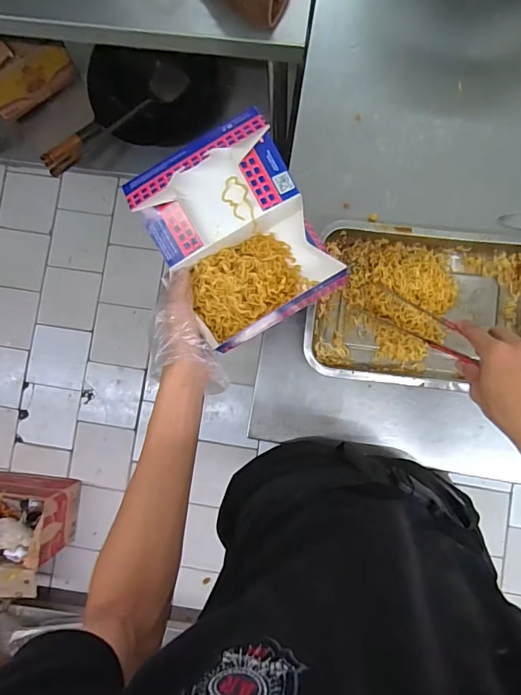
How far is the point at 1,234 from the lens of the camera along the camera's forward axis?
5.303 ft

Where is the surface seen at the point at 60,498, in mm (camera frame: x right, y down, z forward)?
(-624, 471, 1396)

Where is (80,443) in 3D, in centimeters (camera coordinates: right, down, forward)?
(-62.8, 33.3, 156.3)

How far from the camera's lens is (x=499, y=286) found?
0.637m

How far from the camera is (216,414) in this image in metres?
1.503

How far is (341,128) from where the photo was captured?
0.665 metres

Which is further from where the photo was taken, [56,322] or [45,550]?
[56,322]

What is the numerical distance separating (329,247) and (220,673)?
1.727 ft

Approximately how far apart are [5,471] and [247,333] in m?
1.401

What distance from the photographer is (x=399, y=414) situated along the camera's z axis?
64.2 centimetres

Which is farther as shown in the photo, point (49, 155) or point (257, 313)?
point (49, 155)

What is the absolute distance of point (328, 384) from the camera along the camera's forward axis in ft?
2.099

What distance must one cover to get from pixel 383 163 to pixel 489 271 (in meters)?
0.220

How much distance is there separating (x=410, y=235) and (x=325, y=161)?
0.179m

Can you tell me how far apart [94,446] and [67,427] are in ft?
0.375

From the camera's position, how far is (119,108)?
138.4cm

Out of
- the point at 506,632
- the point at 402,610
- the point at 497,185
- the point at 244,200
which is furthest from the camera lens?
the point at 497,185

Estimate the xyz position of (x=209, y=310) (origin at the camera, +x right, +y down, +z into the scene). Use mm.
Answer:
(-62, -45, 540)

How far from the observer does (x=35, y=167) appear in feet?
5.149

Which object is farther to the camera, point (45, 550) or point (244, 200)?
point (45, 550)

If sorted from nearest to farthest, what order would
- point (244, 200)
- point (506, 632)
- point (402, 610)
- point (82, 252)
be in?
point (402, 610), point (506, 632), point (244, 200), point (82, 252)

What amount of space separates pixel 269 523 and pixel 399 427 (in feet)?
0.966

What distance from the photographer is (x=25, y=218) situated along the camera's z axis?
63.30 inches
